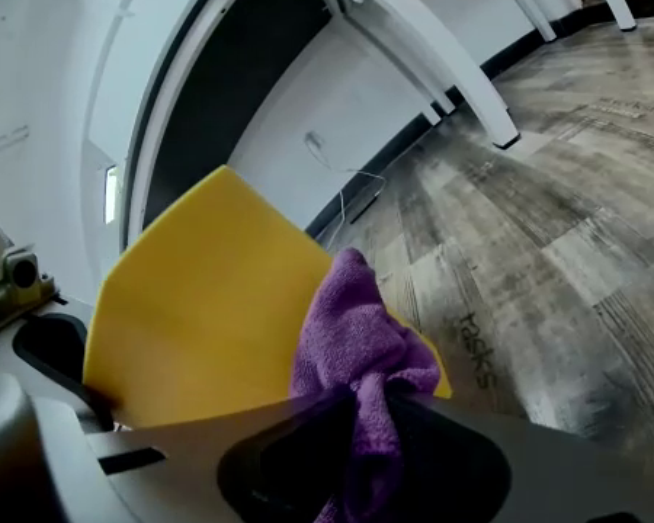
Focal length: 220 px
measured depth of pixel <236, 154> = 1.239 meters
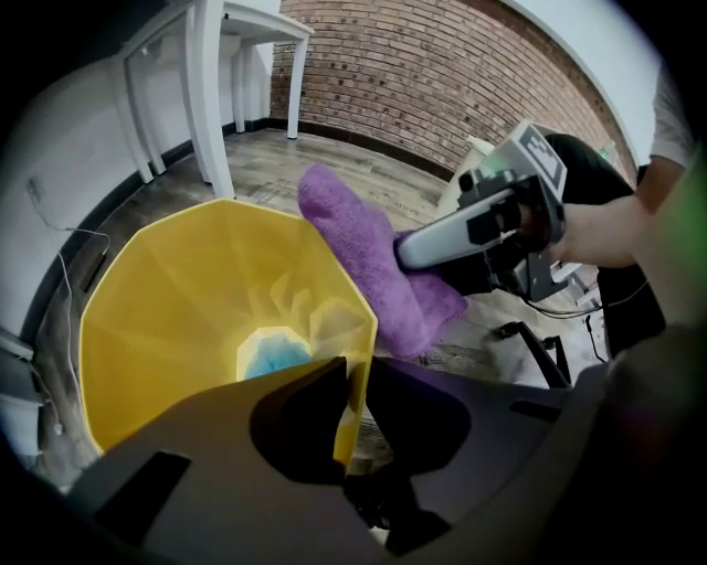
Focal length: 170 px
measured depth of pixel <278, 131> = 1.028 meters
